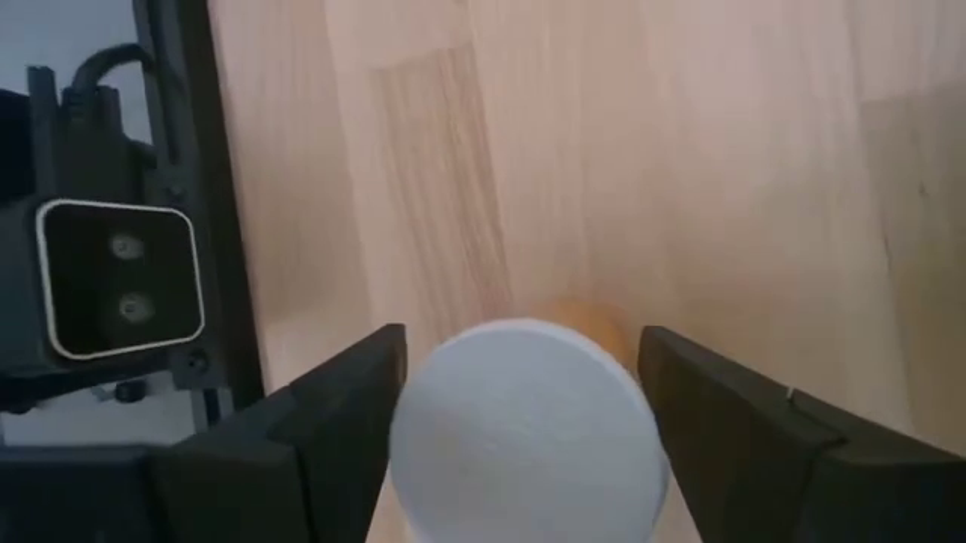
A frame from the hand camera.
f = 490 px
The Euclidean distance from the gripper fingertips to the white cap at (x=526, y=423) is 35 millimeters.
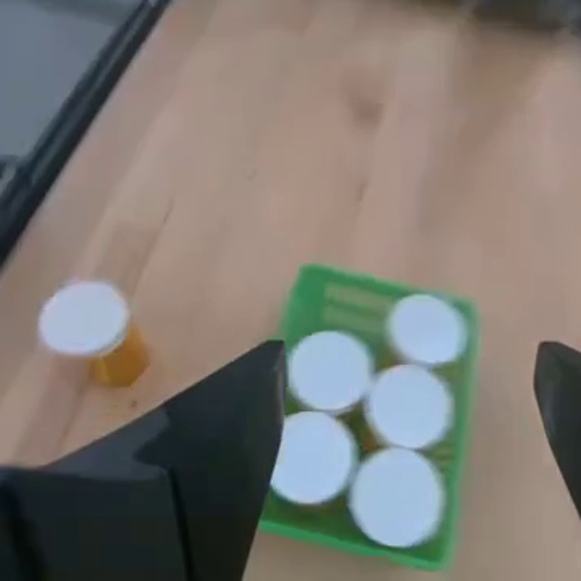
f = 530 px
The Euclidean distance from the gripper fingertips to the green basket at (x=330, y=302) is 215 millimeters.
